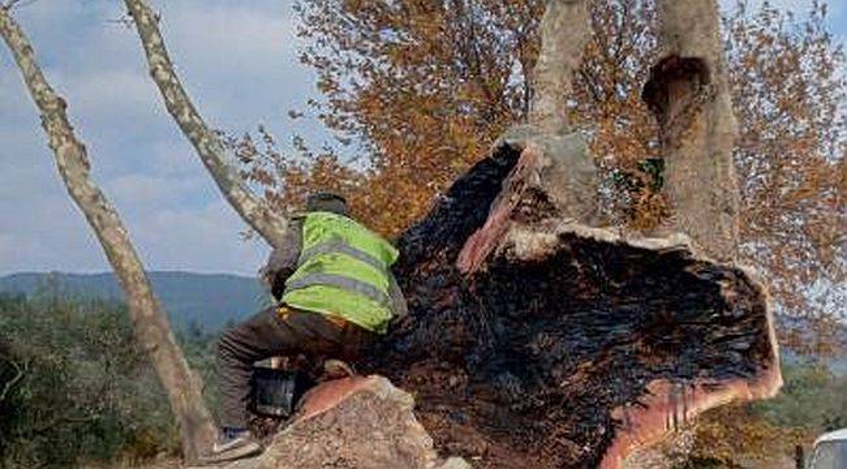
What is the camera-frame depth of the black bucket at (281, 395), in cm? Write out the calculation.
Edges: (250, 383), (313, 383)
Actual span across the line of sight: about 22.9 cm
Apparent span = 313 - 250 = 63 px
Focal length: about 1220 px
Distance from the camera = focal length * actual span / apparent span = 1220 * 22.9 / 63 = 443.5 cm
